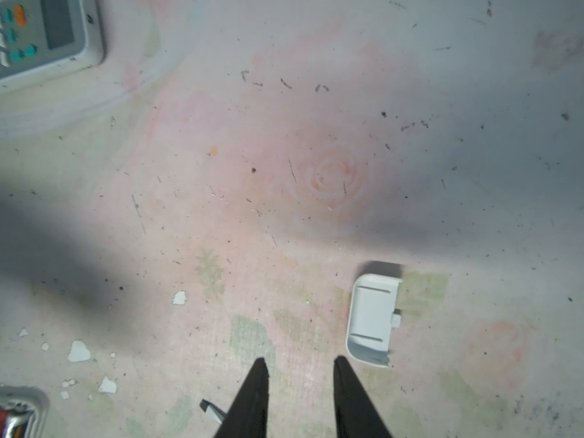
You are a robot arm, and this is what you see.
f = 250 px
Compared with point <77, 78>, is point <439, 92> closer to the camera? Yes
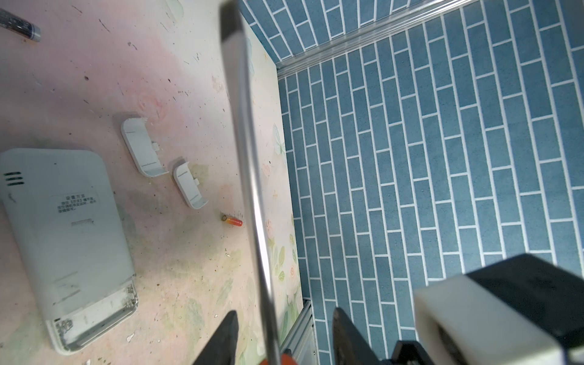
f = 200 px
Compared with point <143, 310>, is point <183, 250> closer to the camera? No
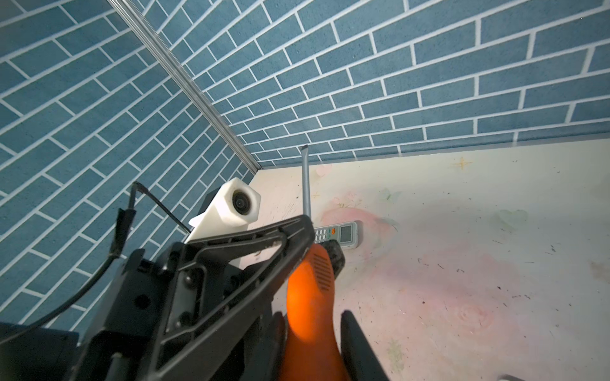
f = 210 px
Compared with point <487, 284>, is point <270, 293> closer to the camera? Yes
